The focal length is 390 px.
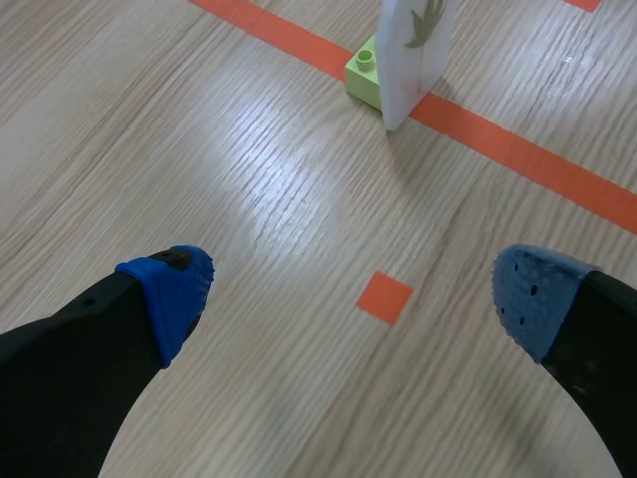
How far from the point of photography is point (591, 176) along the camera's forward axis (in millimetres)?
196

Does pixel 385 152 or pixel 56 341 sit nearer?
pixel 56 341

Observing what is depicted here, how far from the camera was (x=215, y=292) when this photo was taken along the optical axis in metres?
0.197

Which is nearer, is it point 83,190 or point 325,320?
point 325,320

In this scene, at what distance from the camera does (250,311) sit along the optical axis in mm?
192

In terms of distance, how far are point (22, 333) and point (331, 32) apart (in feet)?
0.768

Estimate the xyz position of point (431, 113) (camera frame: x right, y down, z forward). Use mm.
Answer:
(61, -74, 215)

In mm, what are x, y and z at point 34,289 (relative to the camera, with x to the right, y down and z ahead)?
(-153, 23, 206)

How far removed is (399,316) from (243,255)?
84mm

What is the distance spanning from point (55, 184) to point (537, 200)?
0.870ft

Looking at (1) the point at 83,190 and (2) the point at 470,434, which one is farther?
(1) the point at 83,190

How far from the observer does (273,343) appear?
18.7 cm

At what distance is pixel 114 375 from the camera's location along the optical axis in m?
0.080

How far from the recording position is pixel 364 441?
0.170 metres

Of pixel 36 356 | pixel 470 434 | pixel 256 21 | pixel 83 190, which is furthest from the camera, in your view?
pixel 256 21

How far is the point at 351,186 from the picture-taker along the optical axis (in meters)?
0.206

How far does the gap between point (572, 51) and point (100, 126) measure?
279mm

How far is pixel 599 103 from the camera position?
0.208m

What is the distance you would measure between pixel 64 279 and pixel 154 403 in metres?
0.085

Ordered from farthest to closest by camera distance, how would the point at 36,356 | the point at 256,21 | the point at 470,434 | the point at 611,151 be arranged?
the point at 256,21 → the point at 611,151 → the point at 470,434 → the point at 36,356

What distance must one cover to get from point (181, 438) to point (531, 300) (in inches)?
6.33

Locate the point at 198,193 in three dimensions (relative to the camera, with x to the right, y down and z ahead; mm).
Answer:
(-67, -29, 214)

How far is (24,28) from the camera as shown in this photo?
262mm
